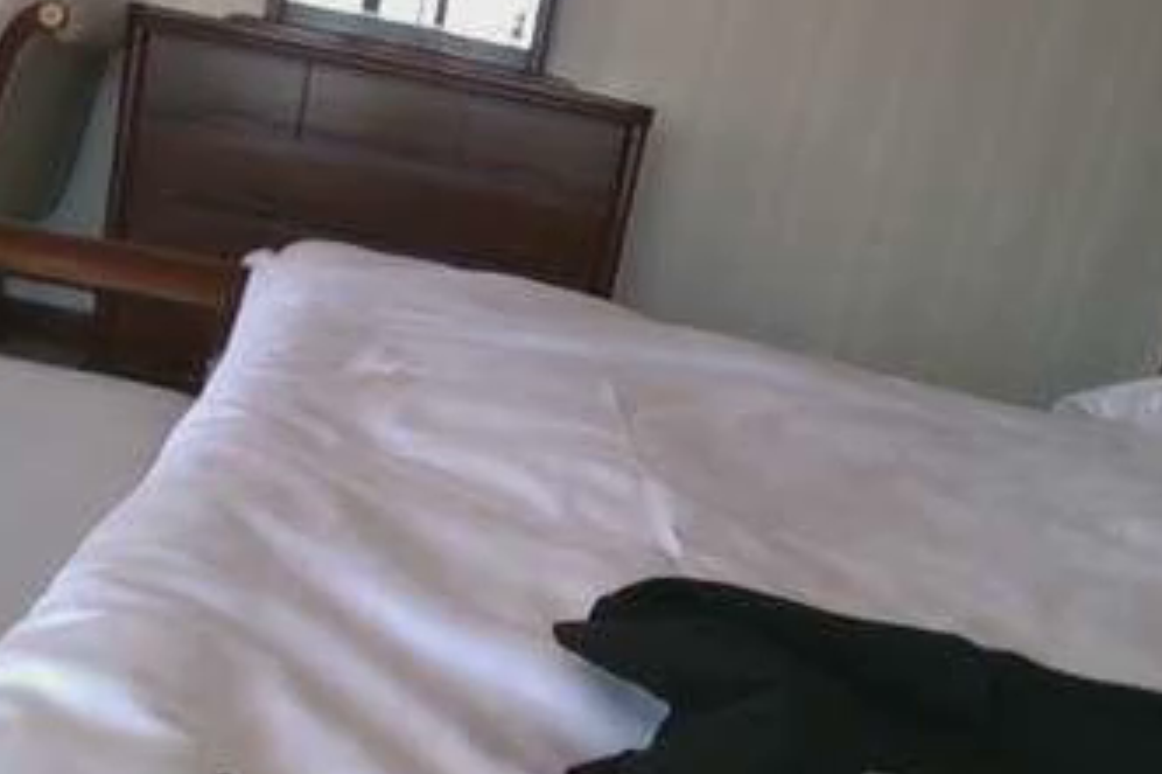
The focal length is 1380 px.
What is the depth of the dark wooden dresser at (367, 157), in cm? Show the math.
Actual size: about 112.7 cm
Edges: (120, 119), (628, 199)
Apparent size = sqrt((628 - 120)^2 + (199 - 119)^2) = 514 px
Distance = focal length * actual size / apparent size = 1380 * 112.7 / 514 = 302.6 cm
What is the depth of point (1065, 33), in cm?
344.9
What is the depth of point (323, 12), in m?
3.36
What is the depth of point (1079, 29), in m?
3.45
